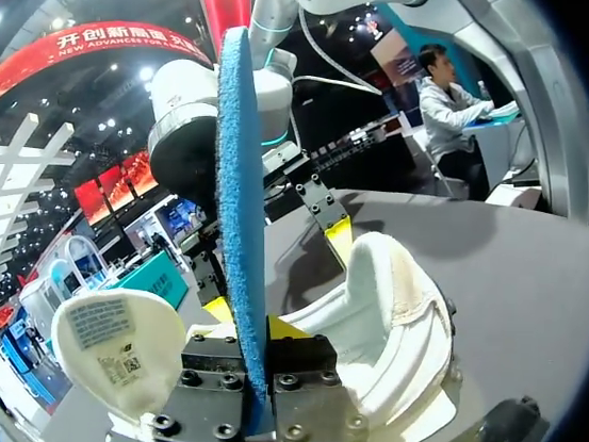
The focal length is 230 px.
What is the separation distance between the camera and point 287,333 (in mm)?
93

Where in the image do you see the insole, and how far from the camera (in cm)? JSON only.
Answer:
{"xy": [240, 192], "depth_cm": 5.5}

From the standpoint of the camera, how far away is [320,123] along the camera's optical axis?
7.774 ft

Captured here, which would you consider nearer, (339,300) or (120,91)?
(339,300)

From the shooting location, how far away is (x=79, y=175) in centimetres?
427.0

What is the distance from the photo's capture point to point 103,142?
4.50 m

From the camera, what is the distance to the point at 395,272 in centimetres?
8.1

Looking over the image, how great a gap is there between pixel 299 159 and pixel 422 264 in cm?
18.7

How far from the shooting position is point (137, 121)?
4.75 m

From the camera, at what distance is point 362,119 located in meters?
2.42

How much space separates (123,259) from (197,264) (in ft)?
20.52

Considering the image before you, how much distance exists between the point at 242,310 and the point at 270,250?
0.53 m

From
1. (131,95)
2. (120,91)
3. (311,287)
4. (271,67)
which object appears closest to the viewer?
(311,287)

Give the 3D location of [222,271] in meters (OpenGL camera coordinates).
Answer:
(-0.060, -0.042, -0.177)

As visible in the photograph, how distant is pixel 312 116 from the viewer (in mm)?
2345

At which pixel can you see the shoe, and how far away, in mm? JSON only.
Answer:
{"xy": [399, 320], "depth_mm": 72}

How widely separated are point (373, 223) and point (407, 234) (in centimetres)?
10.6

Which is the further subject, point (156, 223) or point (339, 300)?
point (156, 223)

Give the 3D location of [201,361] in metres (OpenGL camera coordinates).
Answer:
(-0.034, -0.053, -0.068)
